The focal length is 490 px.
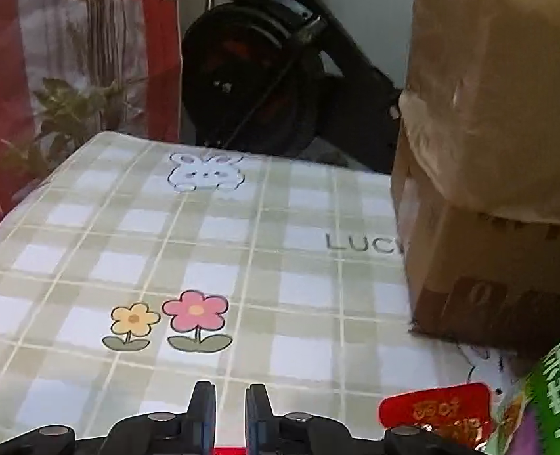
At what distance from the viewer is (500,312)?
0.284 metres

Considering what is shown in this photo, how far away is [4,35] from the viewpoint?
682 millimetres

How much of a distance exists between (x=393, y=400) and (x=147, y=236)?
232 millimetres

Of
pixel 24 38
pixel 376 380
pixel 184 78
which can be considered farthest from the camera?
pixel 184 78

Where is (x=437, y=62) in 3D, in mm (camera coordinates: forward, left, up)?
(294, -103, 108)

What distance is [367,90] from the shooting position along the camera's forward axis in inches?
44.68

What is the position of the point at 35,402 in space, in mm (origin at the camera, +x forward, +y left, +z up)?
(234, 134, -95)

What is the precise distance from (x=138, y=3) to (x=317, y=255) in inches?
30.87

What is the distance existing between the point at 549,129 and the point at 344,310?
176 mm

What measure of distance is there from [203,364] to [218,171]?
0.776ft

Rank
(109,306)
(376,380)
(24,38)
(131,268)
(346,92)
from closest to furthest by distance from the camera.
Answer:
(376,380) < (109,306) < (131,268) < (24,38) < (346,92)

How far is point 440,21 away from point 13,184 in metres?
0.787

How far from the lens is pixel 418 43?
35.8cm

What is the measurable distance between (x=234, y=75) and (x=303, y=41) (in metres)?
0.249

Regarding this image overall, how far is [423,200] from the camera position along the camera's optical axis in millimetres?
319

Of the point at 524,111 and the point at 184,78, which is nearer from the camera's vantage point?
the point at 524,111

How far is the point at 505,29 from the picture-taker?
198mm

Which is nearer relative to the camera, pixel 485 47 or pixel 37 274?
pixel 485 47

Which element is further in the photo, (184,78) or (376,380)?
(184,78)

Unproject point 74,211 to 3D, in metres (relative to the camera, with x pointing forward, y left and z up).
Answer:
(0.393, 0.174, 0.016)

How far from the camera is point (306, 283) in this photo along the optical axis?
0.341m

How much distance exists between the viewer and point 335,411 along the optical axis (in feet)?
0.831

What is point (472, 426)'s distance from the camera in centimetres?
21.5
